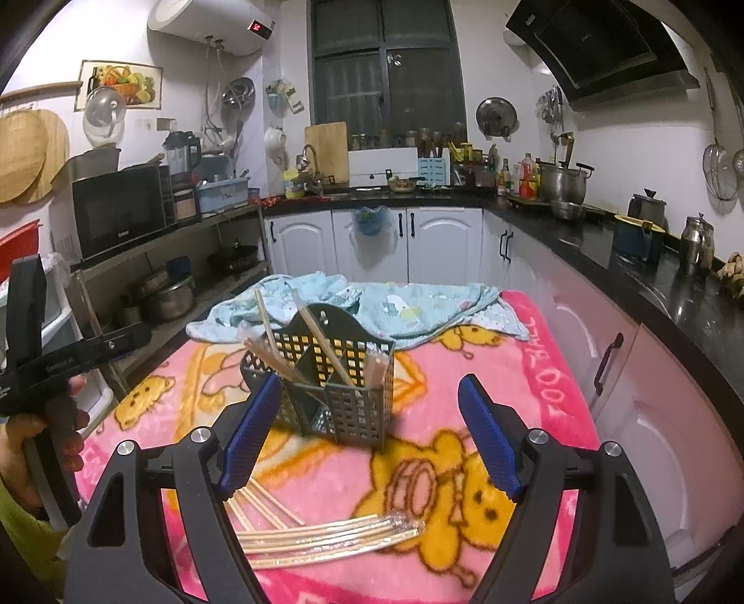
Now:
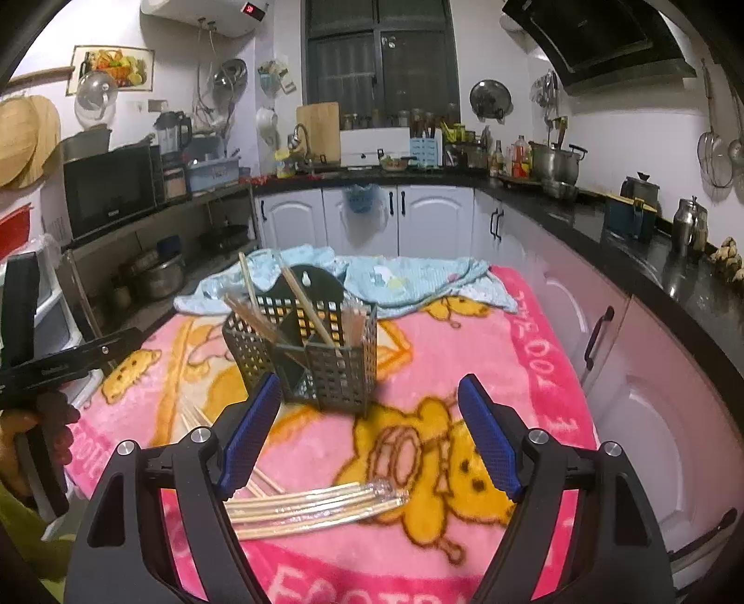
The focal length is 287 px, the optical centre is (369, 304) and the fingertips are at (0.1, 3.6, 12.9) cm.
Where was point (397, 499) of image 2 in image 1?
[413, 530]
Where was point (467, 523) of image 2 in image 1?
[480, 551]
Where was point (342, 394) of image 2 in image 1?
[360, 430]
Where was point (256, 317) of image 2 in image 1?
[275, 357]
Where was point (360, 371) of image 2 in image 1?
[378, 410]
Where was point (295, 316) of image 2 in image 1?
[312, 353]
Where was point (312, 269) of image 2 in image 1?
[329, 308]
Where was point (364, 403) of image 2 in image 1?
[382, 438]
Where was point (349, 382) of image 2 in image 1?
[367, 419]
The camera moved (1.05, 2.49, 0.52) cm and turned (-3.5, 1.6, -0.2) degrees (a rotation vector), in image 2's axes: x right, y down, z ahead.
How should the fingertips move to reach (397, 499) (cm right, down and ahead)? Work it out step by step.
Match in image 1: (413, 530)
Lens distortion: too large to triangulate
Depth ≈ 22.7 cm
Right of the camera ≈ 2.7 cm
Down from the camera ≈ 18.7 cm
From the fingertips = (right, down, depth) − fingertips = (2.7, 18.7, 22.7) − (0.1, 3.6, 12.9) = (2.6, 15.1, 9.8) cm
Between the fingers? no
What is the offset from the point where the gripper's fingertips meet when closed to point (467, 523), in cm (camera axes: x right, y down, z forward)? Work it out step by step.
Match in image 1: (480, 551)
Lens distortion: too large to triangulate
Depth ≈ 19.5 cm
Right of the camera ≈ 9.1 cm
Down from the camera ≈ 20.3 cm
From the fingertips = (right, down, depth) − fingertips = (9.1, 20.3, 19.5) − (0.1, 3.6, 12.9) = (9.0, 16.7, 6.6) cm
Between the fingers? no
